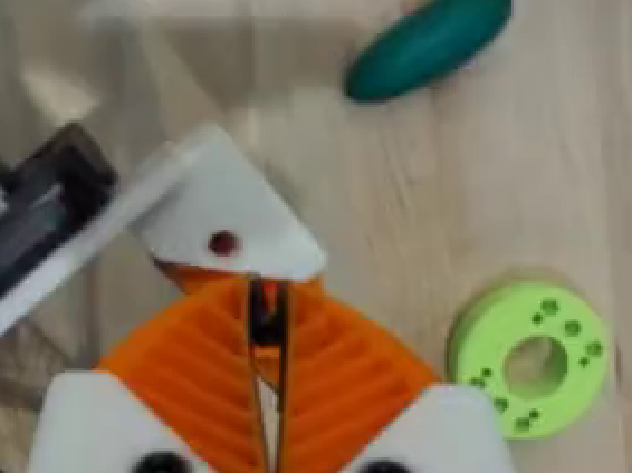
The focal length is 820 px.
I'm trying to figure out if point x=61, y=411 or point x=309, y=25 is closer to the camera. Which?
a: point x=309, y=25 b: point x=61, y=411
b
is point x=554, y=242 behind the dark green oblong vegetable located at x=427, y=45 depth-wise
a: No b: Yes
b
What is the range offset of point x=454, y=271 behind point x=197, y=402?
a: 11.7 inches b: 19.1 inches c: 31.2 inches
a
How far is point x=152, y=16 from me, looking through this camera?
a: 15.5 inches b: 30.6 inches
a
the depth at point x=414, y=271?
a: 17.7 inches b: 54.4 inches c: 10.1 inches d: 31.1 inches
a
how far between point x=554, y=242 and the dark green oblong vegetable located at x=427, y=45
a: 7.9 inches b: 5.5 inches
b
